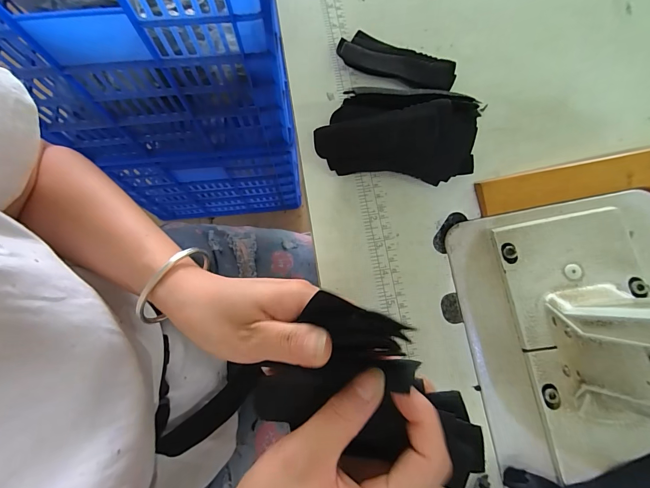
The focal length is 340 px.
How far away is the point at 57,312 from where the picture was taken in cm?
19.4

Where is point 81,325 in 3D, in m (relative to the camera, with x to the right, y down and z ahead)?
(-0.149, 0.050, 0.206)

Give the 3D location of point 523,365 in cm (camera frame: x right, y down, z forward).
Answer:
(16.0, 9.8, 27.2)

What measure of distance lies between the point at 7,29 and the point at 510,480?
0.686 m

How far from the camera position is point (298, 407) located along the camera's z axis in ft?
0.664

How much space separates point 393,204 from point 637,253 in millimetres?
197

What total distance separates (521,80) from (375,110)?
173 millimetres

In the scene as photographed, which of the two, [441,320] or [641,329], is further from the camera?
[441,320]

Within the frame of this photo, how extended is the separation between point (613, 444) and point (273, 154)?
681 mm

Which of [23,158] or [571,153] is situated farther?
[571,153]

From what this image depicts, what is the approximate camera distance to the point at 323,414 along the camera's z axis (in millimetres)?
175

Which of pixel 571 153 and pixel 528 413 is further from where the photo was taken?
pixel 571 153

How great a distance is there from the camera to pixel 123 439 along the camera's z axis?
0.218 m

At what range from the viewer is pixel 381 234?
11.91 inches

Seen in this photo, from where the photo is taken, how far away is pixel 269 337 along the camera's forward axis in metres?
0.186

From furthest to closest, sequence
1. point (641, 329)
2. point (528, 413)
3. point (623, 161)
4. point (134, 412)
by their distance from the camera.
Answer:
1. point (623, 161)
2. point (528, 413)
3. point (134, 412)
4. point (641, 329)

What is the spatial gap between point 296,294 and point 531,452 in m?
0.226

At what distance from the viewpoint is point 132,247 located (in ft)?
0.780

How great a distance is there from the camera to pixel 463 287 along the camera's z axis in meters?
0.289

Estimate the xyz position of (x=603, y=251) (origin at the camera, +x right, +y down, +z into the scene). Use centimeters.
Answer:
(22.3, 0.6, 27.0)

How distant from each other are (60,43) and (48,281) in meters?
0.400

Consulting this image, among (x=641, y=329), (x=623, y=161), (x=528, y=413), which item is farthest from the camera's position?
(x=623, y=161)

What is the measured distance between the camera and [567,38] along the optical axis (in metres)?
0.343
